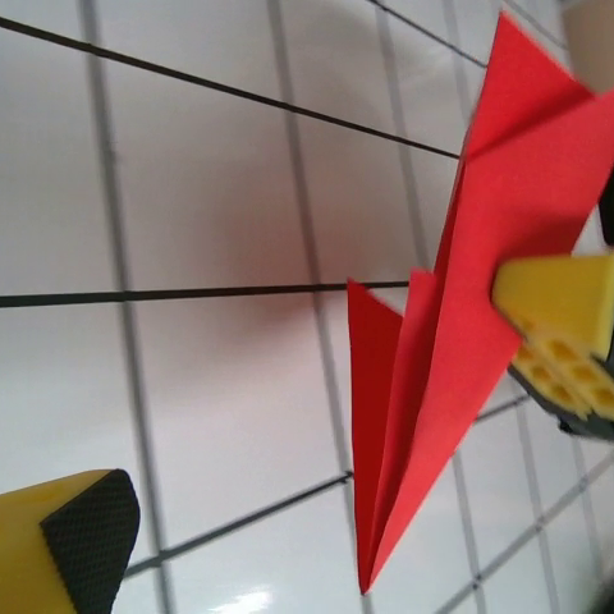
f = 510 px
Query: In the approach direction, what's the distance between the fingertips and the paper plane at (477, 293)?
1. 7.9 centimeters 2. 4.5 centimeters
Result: 1. 7.9 centimeters
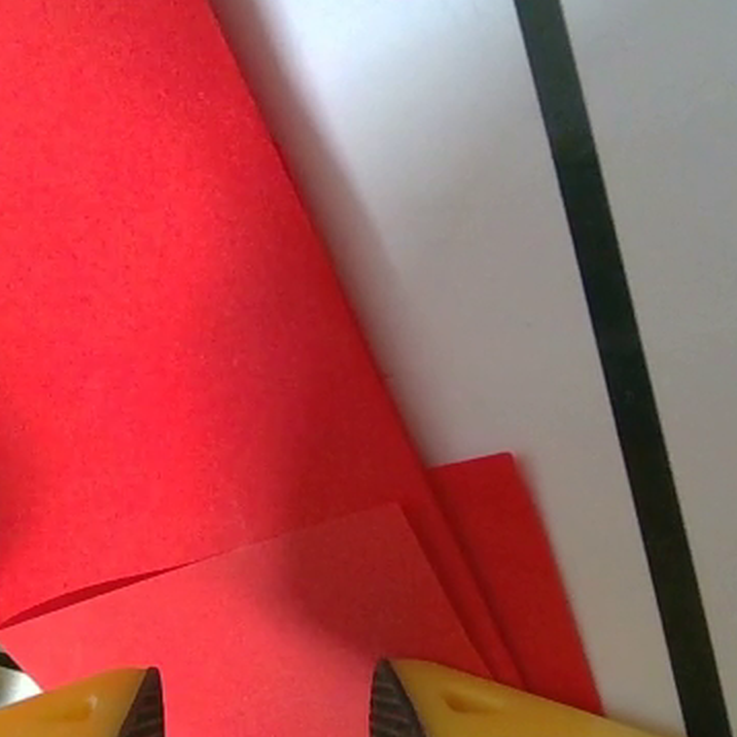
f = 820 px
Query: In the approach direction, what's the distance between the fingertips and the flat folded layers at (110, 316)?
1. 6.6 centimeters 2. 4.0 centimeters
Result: 2. 4.0 centimeters
